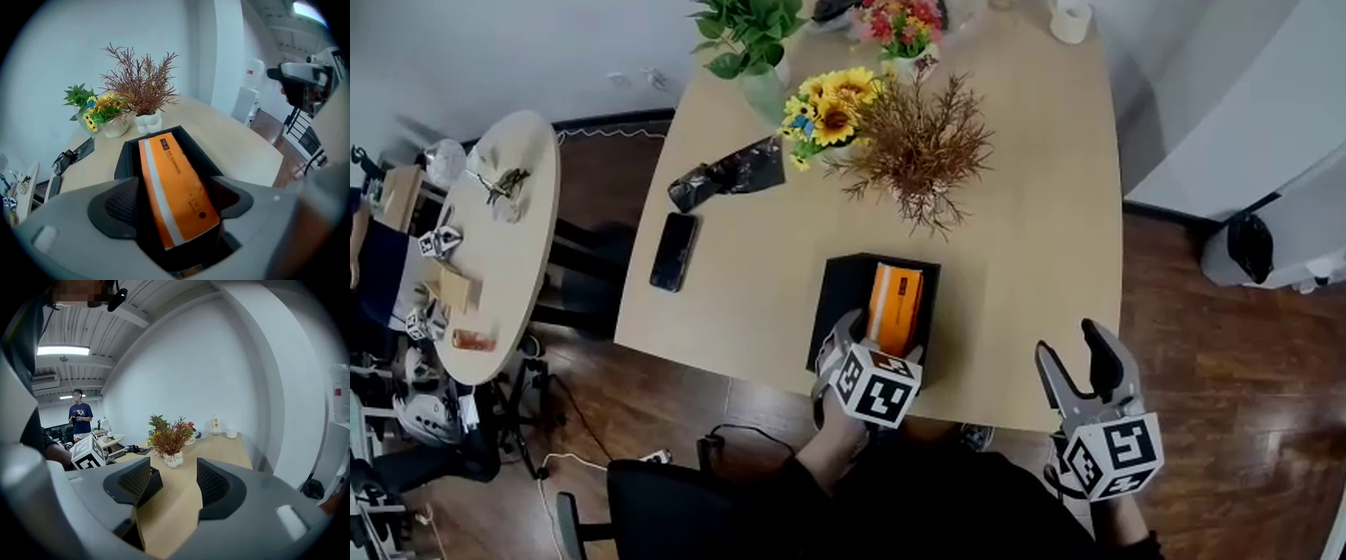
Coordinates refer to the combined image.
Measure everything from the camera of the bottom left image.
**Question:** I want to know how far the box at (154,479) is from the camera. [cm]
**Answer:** It's 25.7 centimeters away.

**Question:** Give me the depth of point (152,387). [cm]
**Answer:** That's 125.8 centimeters.

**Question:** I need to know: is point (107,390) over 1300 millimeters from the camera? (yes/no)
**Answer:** yes

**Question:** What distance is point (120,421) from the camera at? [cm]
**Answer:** Around 218.8 centimeters.

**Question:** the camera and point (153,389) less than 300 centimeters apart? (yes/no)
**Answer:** yes

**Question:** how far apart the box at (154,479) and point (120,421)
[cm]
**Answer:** Looks like 248.3 centimeters.

